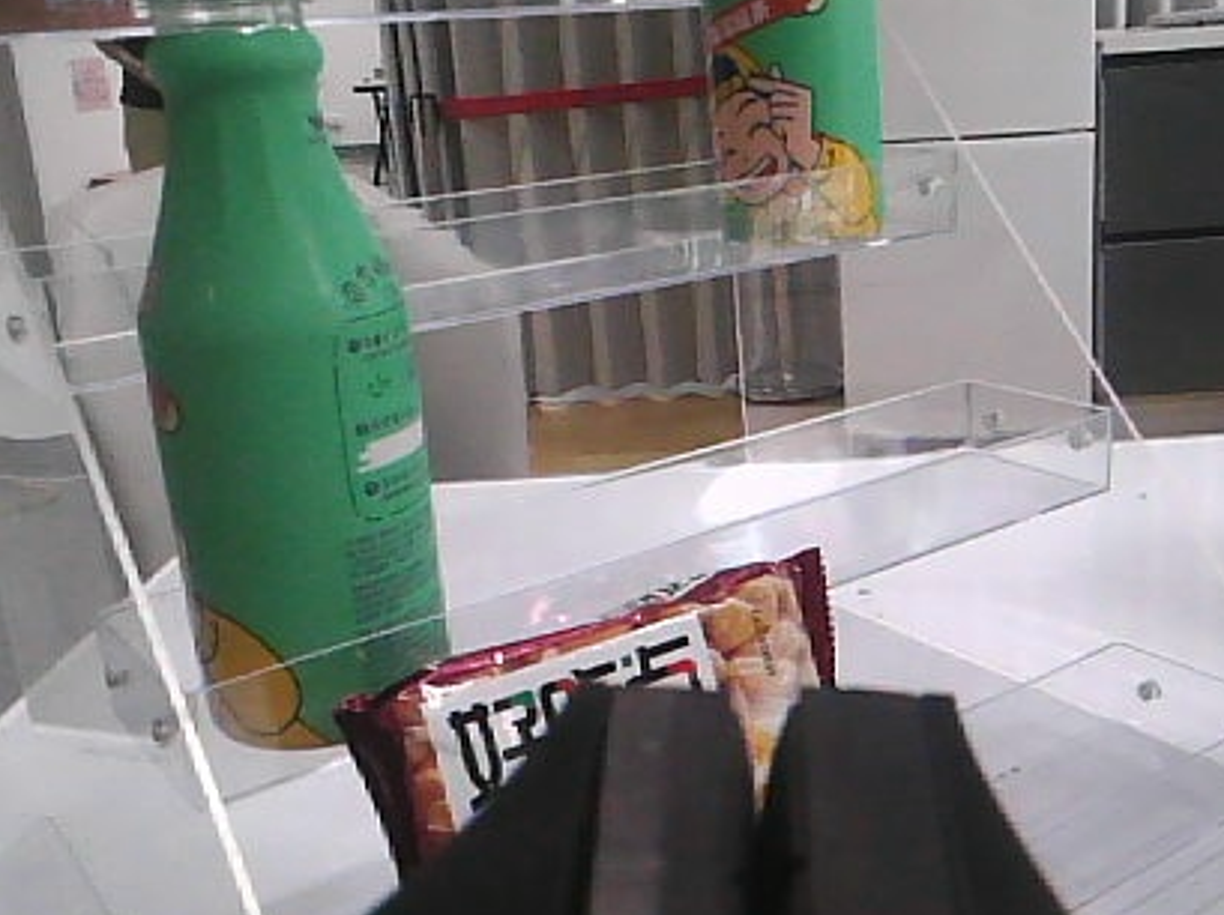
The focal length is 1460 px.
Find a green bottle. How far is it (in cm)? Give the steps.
Location: (285, 381)
Edges: (143, 350), (405, 304)
Apparent size = sqrt((405 - 143)^2 + (350 - 304)^2) = 266 px
Actual size: about 6.3 cm
Distance from the camera = focal length * actual size / apparent size = 1460 * 6.3 / 266 = 34.6 cm
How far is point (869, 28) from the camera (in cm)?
54.5
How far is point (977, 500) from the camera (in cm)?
51.6
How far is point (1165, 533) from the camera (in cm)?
78.0
